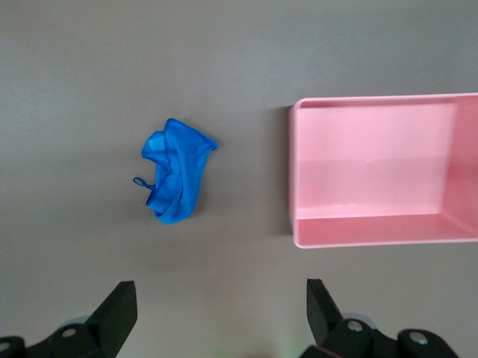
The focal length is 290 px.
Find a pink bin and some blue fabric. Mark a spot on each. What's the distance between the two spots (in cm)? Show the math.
Pink bin: pixel (384, 171), depth ≈ 54.4 cm
Blue fabric: pixel (178, 149), depth ≈ 50.7 cm
Gap in the image plane ≈ 38.3 cm
Depth gap = 54.4 - 50.7 = 3.7 cm
Distance = sqrt(gap in the image plane^2 + depth gap^2) = sqrt(38.3^2 + 3.7^2) = 38.5 cm
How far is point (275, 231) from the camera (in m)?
0.58
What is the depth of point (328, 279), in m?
0.60
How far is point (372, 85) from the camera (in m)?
0.51
